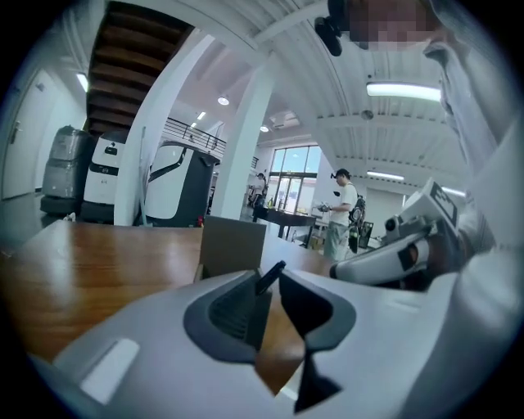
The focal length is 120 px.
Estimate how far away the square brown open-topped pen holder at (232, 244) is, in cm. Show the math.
Physical span: about 8.2 cm
Opposite edges: (200, 248), (261, 258)
Apparent span = sqrt((261 - 200)^2 + (258 - 248)^2) = 62 px
Depth = focal length * physical span / apparent span = 120 * 8.2 / 62 = 15.9 cm
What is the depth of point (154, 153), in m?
2.529
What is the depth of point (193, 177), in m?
1.165
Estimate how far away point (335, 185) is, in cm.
494.7
